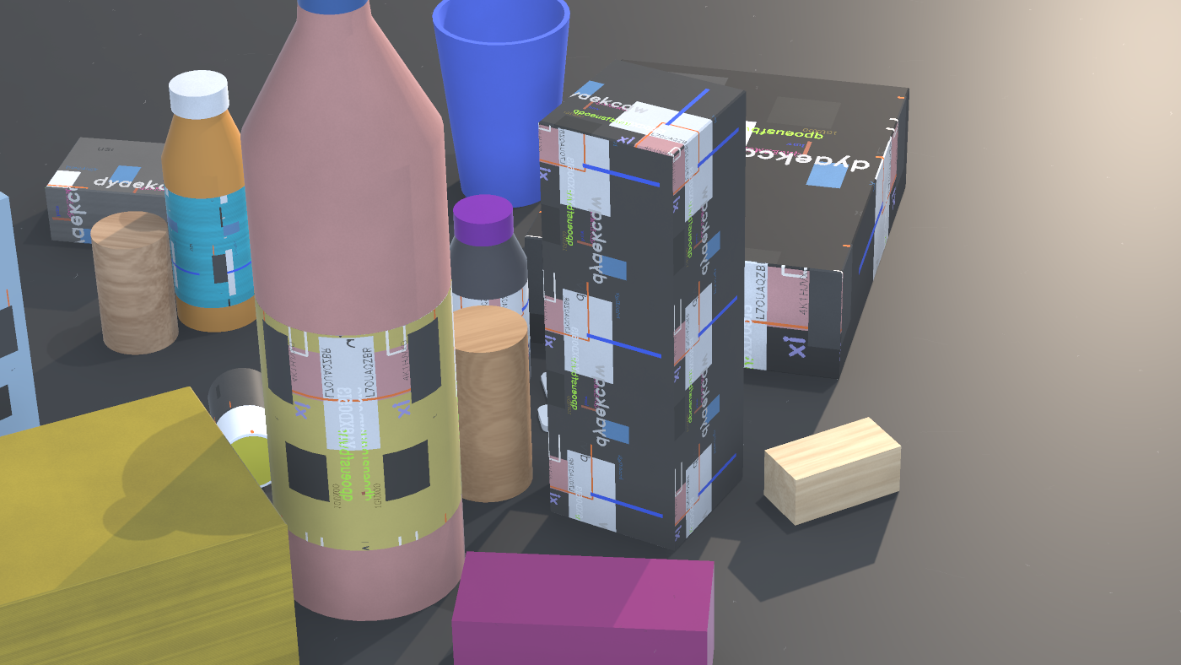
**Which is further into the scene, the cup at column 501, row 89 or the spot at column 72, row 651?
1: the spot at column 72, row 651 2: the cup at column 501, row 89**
2

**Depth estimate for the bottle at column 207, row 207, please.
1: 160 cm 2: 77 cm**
1

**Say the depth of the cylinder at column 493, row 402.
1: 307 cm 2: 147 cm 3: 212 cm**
2

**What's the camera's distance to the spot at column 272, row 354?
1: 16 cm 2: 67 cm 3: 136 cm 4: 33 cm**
3

